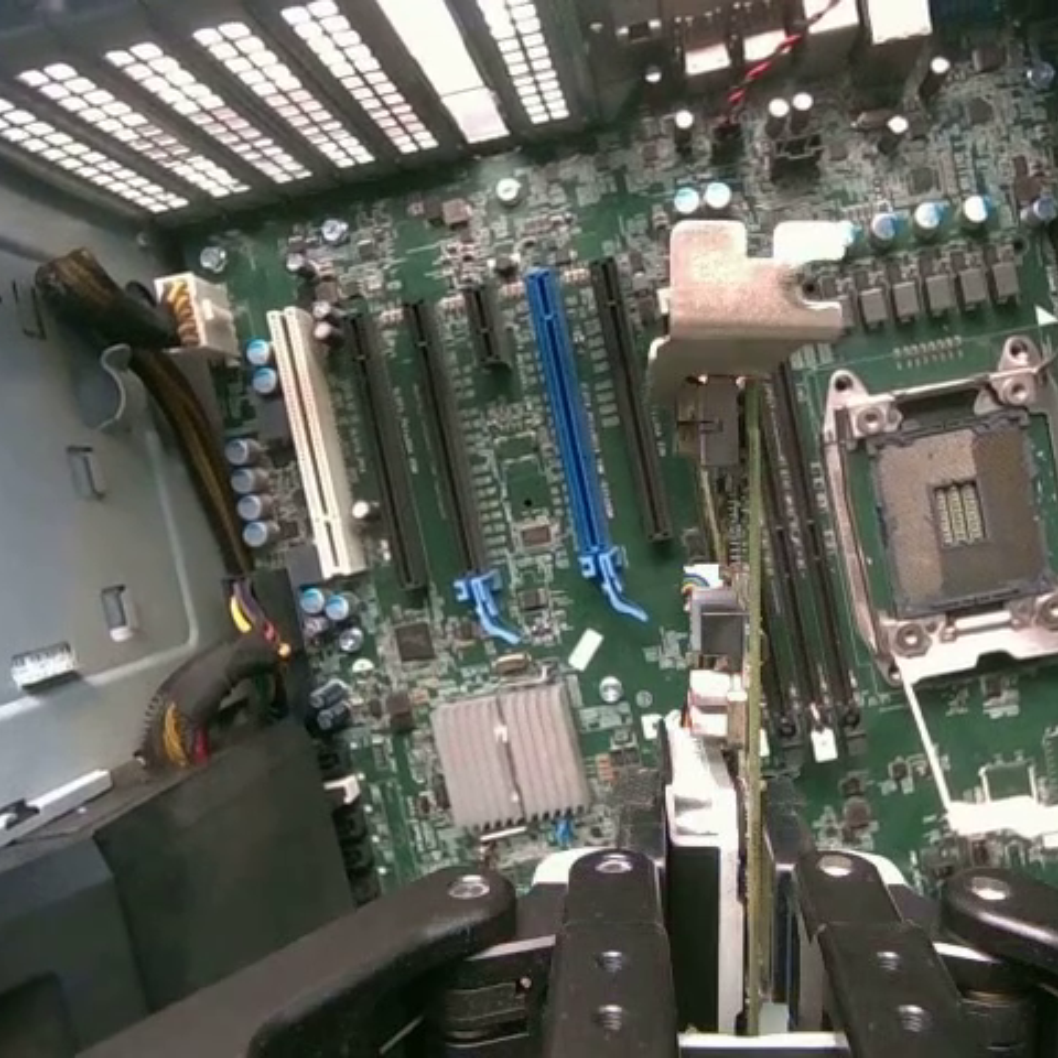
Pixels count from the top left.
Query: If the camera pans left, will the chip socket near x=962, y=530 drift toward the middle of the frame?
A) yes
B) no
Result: B)
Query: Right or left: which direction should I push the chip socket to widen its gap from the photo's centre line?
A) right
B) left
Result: A)
